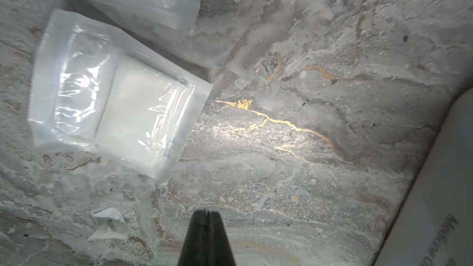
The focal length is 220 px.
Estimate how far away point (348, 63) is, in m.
0.143
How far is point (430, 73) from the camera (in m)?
0.142
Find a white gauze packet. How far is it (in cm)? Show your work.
Location: (117, 103)
Edges: (33, 71), (191, 127)
Size in the image = √((191 - 33)² + (127 - 71)²) = 168 px
True size ≈ 12.1 cm
Depth = focal length · true size / size in the image = 220 · 12.1 / 168 = 15.8 cm
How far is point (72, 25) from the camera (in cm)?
14.5
